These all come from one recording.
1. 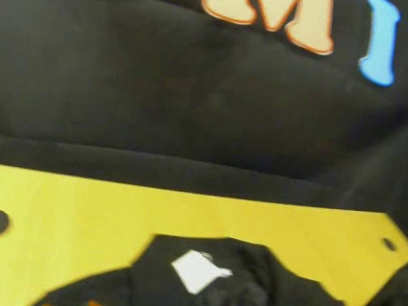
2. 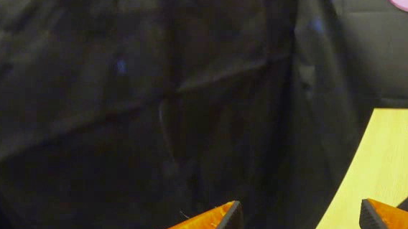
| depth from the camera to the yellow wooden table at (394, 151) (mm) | 318 |
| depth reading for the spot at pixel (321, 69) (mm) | 761 |
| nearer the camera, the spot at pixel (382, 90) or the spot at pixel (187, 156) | spot at pixel (187, 156) |
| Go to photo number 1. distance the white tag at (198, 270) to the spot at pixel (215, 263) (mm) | 26 |
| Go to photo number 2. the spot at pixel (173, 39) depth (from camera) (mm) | 352 |
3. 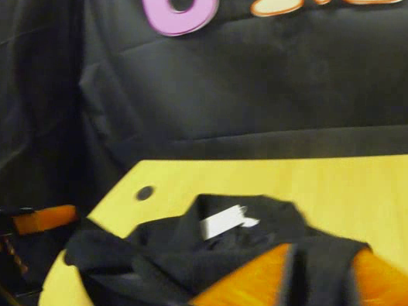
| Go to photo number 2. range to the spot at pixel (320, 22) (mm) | 714 |
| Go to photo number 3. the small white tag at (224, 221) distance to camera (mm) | 411 |
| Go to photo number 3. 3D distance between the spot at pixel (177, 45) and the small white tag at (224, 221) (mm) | 568 |
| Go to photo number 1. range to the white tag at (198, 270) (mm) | 314 |
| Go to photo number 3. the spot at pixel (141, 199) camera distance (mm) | 572 |
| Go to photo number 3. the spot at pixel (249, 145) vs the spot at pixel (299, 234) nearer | spot at pixel (299, 234) |
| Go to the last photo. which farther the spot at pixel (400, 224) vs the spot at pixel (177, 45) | spot at pixel (177, 45) |
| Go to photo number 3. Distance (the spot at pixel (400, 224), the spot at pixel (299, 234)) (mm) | 144 |
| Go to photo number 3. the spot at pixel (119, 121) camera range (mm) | 967 |
